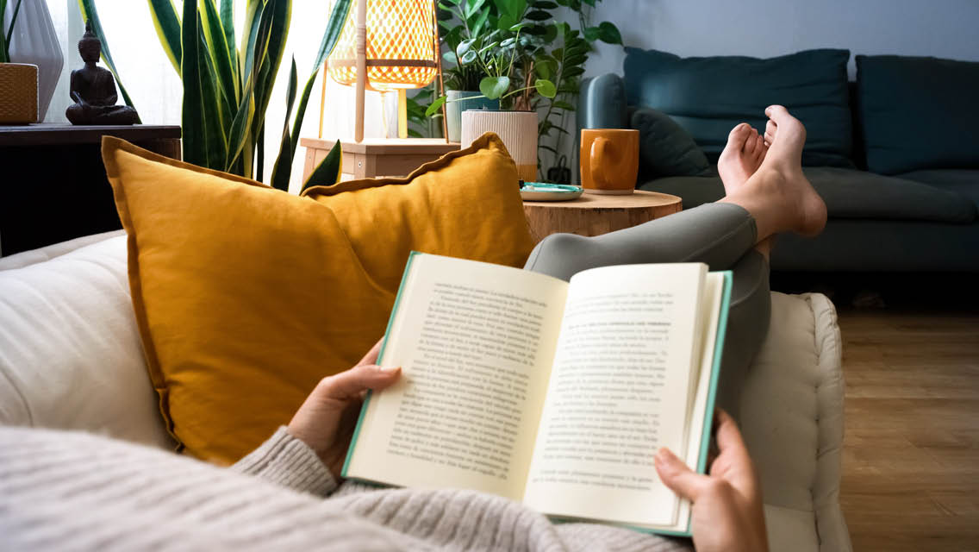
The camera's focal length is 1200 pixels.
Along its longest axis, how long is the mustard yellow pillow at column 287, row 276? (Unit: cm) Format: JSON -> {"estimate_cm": 39.5}
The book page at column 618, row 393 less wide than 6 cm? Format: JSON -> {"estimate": false}
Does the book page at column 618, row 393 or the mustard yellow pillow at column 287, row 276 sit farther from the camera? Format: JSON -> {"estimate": "mustard yellow pillow"}
